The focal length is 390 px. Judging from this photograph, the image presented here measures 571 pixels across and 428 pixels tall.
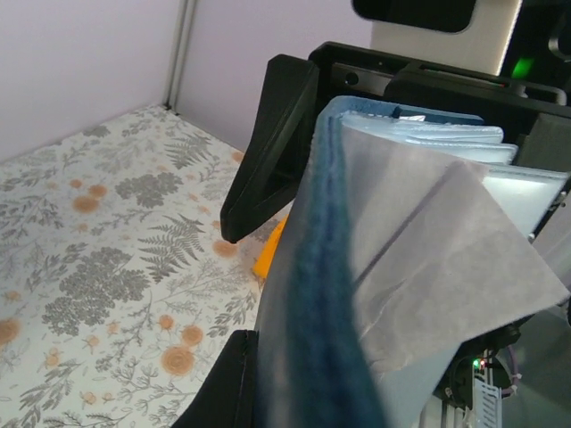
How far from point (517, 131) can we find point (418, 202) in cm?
8.7

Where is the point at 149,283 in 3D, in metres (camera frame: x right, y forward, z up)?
(-0.196, 0.538, -0.099)

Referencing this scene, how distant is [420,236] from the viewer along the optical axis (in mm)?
75

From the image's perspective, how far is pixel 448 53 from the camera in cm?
15.3

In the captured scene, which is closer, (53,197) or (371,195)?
(371,195)

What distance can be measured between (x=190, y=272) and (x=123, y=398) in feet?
0.670

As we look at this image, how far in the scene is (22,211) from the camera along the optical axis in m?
0.548

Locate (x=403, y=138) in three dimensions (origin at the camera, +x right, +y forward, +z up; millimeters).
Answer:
(22, 74, 14)

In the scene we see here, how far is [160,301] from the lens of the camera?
52.2cm

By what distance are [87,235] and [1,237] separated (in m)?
0.112

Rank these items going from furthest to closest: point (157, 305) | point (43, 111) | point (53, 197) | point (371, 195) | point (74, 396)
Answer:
point (43, 111), point (53, 197), point (157, 305), point (74, 396), point (371, 195)

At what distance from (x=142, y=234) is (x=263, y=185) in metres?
0.506

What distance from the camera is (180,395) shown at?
1.447 ft

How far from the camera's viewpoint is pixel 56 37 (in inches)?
22.88

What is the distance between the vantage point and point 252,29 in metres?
0.822

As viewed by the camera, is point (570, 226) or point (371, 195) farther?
point (570, 226)

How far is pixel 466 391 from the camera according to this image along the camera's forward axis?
58.5 cm
